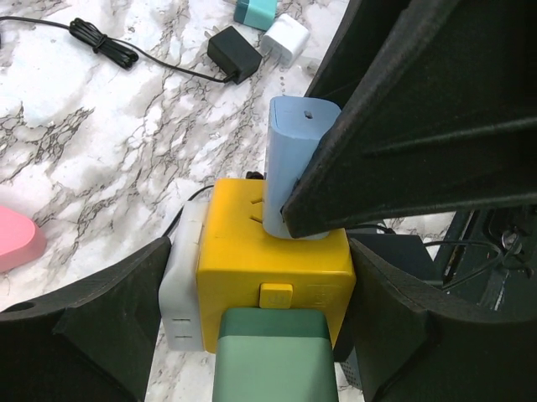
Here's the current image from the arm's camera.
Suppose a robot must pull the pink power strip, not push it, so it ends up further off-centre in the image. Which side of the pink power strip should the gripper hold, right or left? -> left
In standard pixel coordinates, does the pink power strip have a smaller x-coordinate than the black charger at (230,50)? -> yes
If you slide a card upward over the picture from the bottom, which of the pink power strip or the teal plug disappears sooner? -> the pink power strip
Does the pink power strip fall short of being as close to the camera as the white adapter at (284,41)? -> no
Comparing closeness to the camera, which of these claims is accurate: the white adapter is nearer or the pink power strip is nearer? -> the pink power strip is nearer
